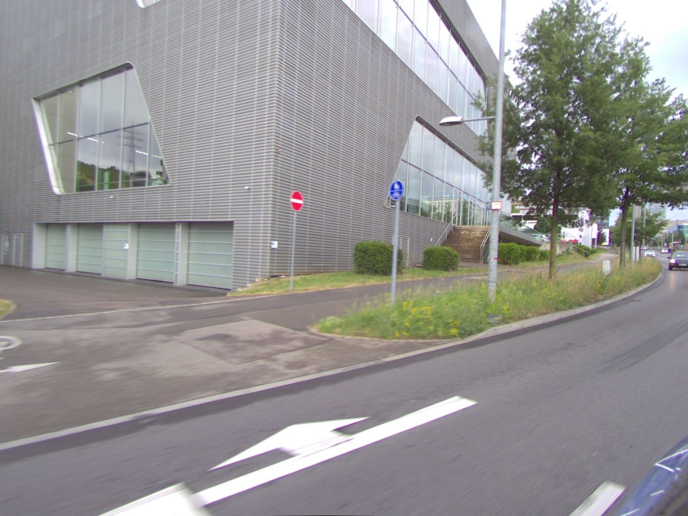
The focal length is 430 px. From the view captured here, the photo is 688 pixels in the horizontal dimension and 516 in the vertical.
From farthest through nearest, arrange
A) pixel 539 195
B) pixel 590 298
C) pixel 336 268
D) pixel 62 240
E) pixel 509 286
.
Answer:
pixel 62 240, pixel 336 268, pixel 539 195, pixel 590 298, pixel 509 286

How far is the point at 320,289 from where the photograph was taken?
13136 millimetres

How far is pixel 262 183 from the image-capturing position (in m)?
17.1

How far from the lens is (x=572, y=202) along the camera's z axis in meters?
15.3

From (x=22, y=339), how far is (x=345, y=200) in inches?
658

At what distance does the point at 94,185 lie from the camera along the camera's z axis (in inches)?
946

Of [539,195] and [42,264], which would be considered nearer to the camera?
[539,195]

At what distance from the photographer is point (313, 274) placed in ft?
62.6

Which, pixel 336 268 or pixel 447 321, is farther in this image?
pixel 336 268

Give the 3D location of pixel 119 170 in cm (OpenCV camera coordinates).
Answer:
(-1229, -462, 2277)

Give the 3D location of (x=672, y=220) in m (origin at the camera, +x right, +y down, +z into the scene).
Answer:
(40.08, -4.43, 53.96)

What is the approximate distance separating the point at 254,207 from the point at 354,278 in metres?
4.97

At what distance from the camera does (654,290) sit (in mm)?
18474

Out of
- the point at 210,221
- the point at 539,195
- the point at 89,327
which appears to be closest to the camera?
the point at 89,327

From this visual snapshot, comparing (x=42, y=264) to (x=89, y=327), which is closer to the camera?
(x=89, y=327)

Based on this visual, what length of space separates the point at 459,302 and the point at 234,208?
1103 cm

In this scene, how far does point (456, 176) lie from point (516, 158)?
836 inches

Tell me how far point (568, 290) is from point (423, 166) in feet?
65.6

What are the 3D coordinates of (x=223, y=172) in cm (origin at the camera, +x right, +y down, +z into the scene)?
(-527, -359, 1836)

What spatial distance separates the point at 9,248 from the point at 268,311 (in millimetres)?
30607

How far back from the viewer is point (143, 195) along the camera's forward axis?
69.9ft

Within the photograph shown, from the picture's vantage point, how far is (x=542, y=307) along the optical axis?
1083 centimetres

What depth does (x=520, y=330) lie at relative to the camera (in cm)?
894
